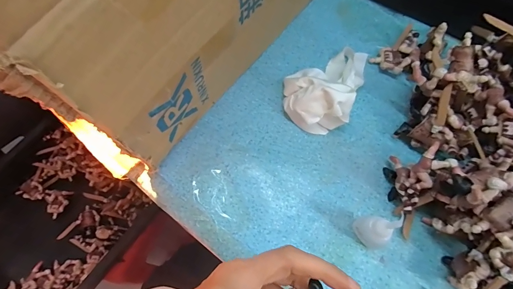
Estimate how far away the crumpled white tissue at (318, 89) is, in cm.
35.5
